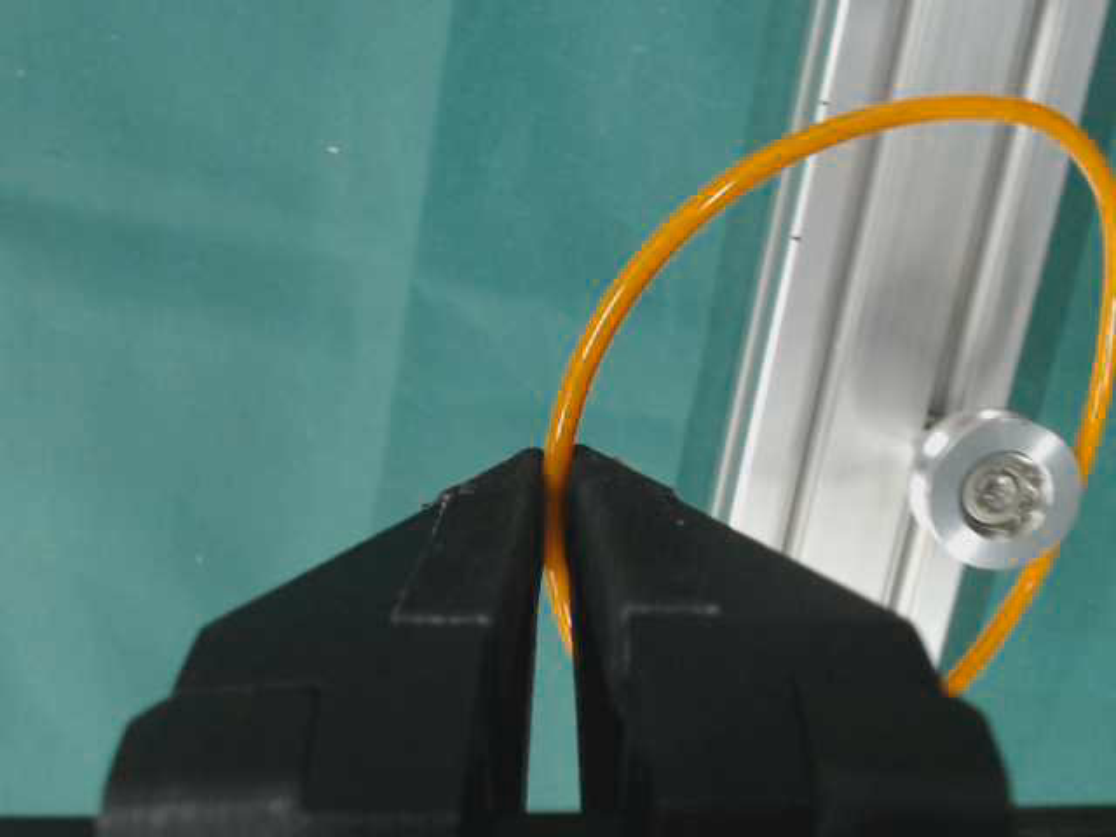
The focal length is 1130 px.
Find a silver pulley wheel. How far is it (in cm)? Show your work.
Location: (994, 480)
Edges: (919, 452), (1070, 528)
Apparent span = √((1070 - 919)² + (528 - 452)²) = 169 px
Actual span ≈ 3.4 cm
Distance = focal length · actual span / apparent span = 1130 · 3.4 / 169 = 22.7 cm
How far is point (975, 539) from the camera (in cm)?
23.4
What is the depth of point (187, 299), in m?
0.285
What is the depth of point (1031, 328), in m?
0.292
